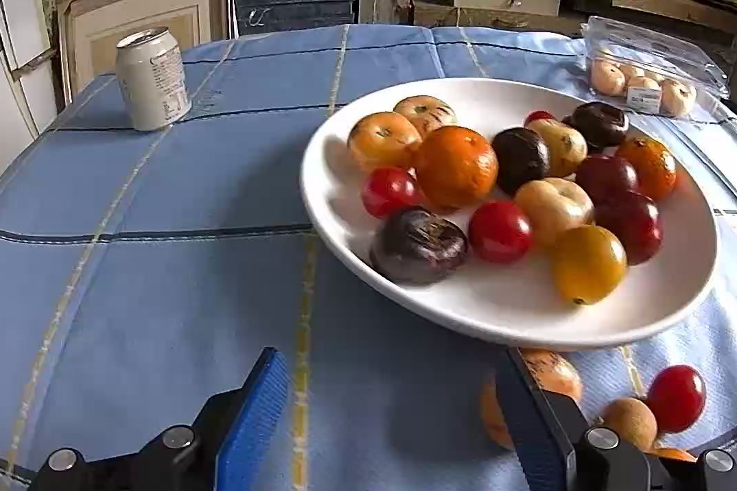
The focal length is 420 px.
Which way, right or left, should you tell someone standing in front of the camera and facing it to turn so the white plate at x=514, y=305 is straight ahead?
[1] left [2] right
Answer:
[1] left
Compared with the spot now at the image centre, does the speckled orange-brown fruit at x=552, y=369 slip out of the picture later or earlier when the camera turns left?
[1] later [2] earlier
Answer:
[2] earlier
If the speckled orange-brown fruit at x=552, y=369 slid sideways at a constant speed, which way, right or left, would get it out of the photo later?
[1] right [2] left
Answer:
[2] left
